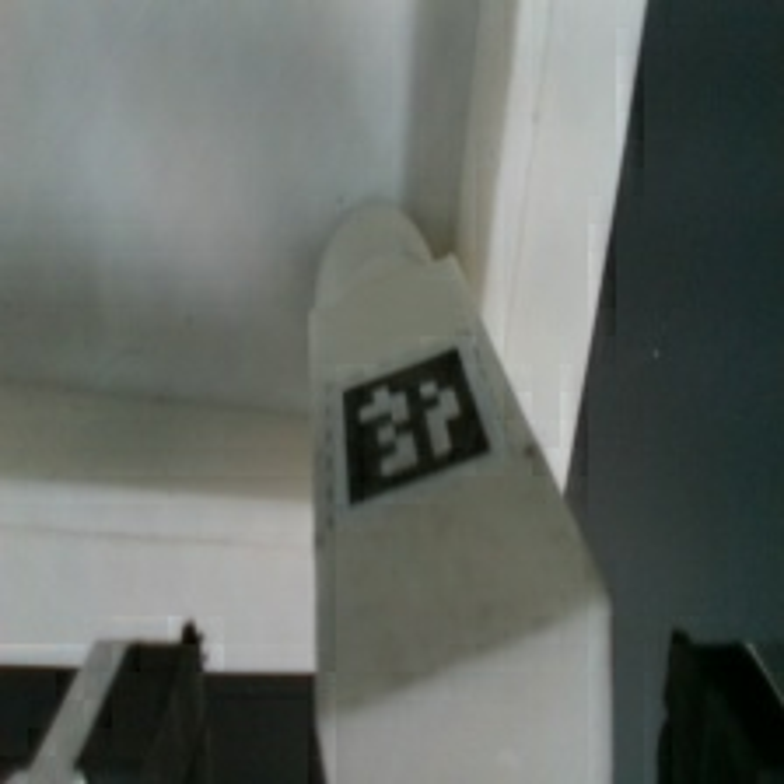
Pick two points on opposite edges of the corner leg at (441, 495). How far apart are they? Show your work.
Physical size ≈ 3.3 cm
Edge pixels: (315, 498), (560, 493)
Size in pixels = √((560 - 315)² + (498 - 493)²) = 245 px
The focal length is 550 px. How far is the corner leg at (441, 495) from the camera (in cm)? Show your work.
Distance from the camera = focal length × physical size / size in pixels = 550 × 3.3 / 245 = 7.4 cm
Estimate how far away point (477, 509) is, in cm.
7.1
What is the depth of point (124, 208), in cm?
13.2
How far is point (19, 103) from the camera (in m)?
0.123
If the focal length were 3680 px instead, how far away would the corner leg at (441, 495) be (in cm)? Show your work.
Distance from the camera = focal length × physical size / size in pixels = 3680 × 3.3 / 245 = 49.6 cm
